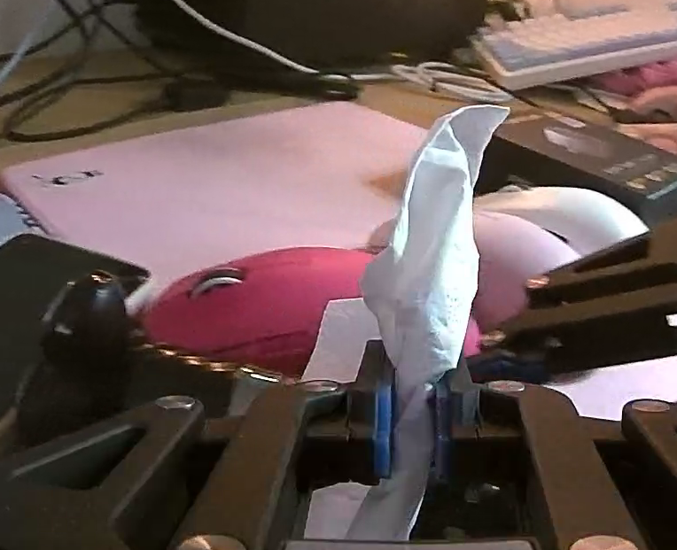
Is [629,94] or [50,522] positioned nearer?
[50,522]

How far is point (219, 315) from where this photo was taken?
0.205 m

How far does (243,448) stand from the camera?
0.085 metres

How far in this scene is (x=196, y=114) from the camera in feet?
1.516

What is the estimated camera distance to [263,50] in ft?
1.724

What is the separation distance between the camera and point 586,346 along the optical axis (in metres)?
0.171

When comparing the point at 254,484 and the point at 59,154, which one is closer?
the point at 254,484

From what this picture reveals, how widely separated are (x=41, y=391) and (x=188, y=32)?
1.557ft

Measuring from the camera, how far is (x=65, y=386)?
158mm

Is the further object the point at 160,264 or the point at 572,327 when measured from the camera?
the point at 160,264

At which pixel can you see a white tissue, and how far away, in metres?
[425, 253], 0.130 metres

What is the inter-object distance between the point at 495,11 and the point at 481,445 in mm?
823

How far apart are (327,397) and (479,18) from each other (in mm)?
705

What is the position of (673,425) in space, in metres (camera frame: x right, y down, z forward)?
(0.047, 0.023, 0.085)

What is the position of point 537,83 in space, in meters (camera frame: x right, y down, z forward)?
(0.197, -0.189, 0.618)

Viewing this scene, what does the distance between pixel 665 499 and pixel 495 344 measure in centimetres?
10.8

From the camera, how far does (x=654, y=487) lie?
0.256 feet

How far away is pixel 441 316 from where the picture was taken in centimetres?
12.5
